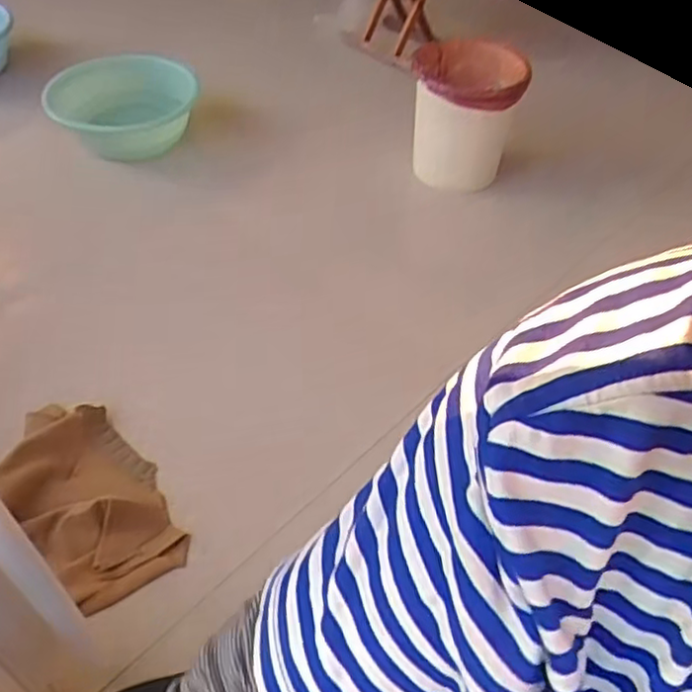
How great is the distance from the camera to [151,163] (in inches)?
72.99

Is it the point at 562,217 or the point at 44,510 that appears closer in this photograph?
the point at 44,510

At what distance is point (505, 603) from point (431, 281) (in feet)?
5.250

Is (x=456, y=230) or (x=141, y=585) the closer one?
(x=141, y=585)

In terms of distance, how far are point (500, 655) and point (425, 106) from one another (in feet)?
4.828

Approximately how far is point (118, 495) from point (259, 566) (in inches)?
9.82

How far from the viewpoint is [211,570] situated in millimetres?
1031

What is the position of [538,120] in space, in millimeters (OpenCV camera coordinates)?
(458, -538, 1652)

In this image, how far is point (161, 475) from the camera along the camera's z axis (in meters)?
1.127

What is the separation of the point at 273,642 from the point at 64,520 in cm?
83.7

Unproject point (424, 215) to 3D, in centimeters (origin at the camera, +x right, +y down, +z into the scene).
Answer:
(19.2, -31.9, 169.0)

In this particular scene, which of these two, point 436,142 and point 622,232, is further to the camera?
point 622,232

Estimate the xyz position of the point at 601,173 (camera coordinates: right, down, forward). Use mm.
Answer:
(661, -446, 1793)

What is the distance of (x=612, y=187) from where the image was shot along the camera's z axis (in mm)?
1813

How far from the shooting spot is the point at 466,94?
149.2 cm

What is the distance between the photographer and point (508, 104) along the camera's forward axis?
60.51 inches

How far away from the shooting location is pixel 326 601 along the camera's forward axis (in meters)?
0.295

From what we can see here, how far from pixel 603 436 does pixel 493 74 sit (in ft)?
4.885

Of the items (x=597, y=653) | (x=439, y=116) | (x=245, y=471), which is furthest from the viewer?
(x=439, y=116)

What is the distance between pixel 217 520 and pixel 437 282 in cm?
96.6

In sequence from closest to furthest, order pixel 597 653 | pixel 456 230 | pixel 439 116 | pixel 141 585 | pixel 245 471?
pixel 597 653, pixel 141 585, pixel 245 471, pixel 439 116, pixel 456 230

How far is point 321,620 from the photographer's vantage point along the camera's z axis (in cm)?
29.7

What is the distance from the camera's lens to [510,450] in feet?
0.733
